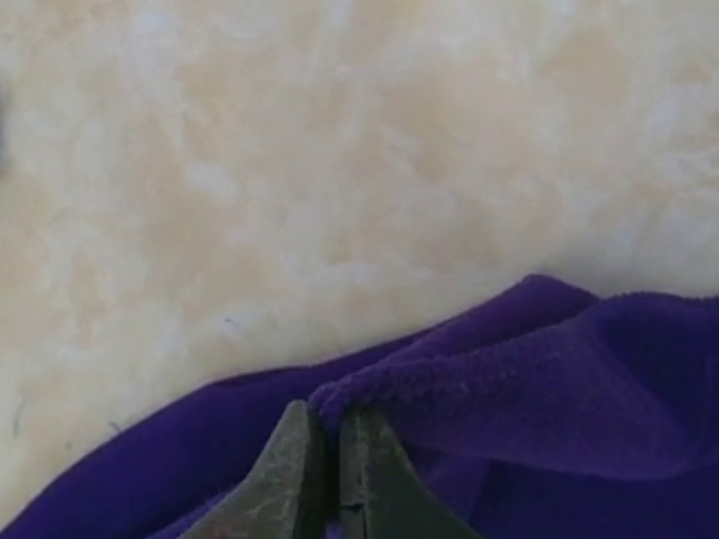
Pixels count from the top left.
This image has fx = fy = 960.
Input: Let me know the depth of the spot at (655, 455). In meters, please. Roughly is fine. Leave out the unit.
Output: 0.28
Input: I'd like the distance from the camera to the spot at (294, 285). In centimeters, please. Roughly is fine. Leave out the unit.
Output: 37
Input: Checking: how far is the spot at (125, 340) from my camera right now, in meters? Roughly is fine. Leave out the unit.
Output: 0.39
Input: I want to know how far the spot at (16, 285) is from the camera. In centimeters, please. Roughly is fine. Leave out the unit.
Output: 41
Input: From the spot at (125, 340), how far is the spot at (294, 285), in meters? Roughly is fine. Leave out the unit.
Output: 0.08
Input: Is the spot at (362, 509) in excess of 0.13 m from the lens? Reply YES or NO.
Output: NO
